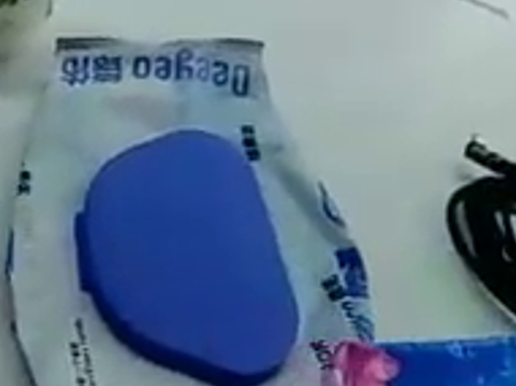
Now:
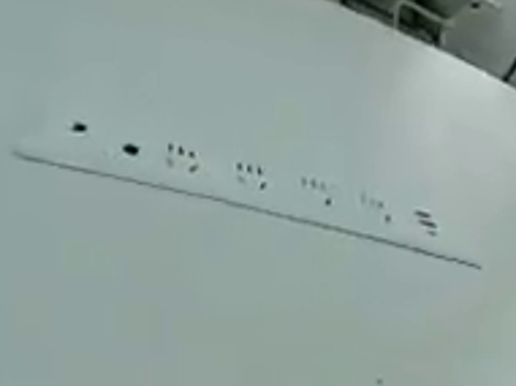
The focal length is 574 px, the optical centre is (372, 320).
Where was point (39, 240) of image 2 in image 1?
out of view
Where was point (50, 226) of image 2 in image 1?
out of view
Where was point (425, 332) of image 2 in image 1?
[475, 27]
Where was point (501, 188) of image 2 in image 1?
out of view
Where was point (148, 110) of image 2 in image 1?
out of view
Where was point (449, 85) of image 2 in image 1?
out of view
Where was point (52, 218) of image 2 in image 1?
out of view
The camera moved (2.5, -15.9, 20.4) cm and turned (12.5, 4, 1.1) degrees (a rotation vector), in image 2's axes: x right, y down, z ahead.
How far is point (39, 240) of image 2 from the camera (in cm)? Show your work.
In image 1: out of view, so can't triangulate
Estimated depth ≈ 20.9 cm
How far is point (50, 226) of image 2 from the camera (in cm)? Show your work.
In image 1: out of view, so can't triangulate
Estimated depth ≈ 21.6 cm
